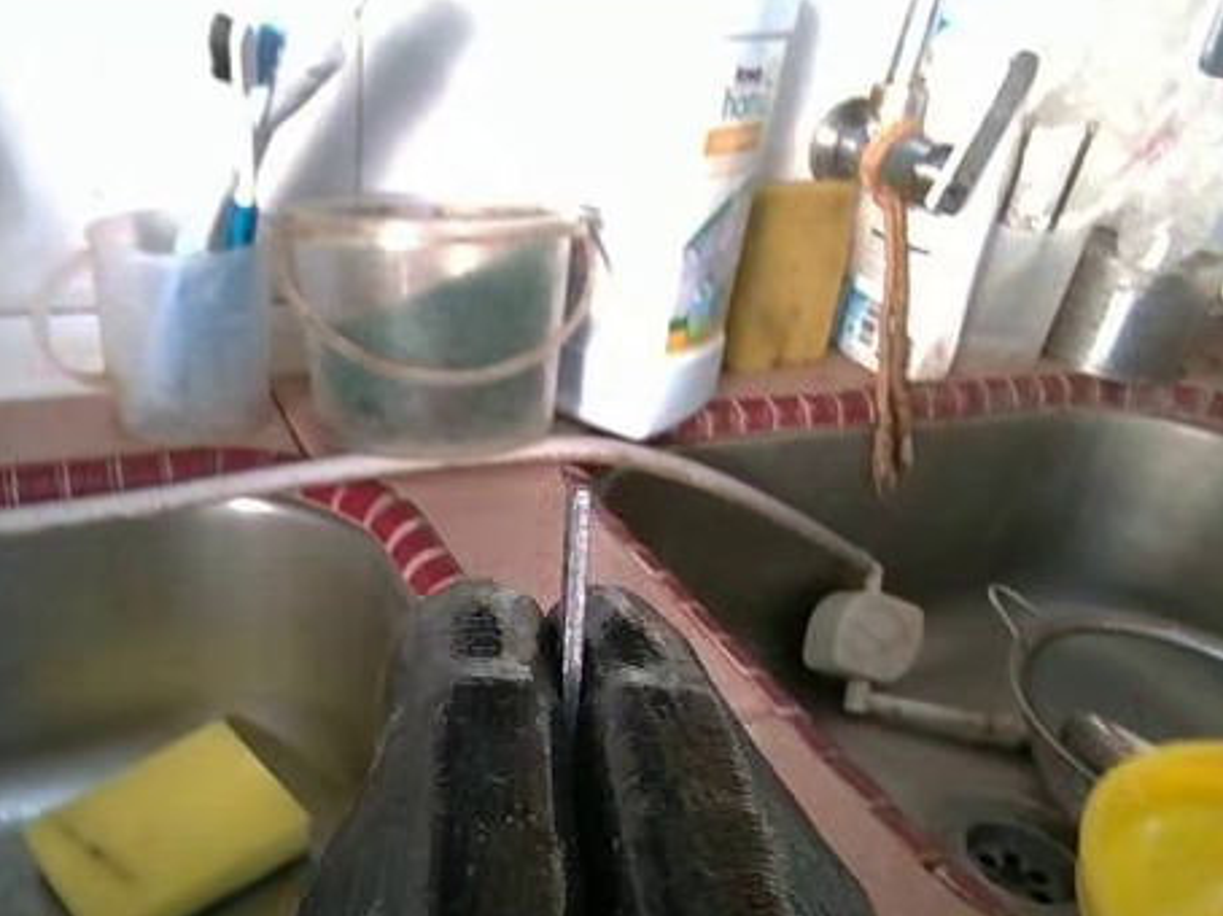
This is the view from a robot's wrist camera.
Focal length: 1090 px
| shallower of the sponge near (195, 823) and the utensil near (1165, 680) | The sponge |
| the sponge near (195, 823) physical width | 9 cm |
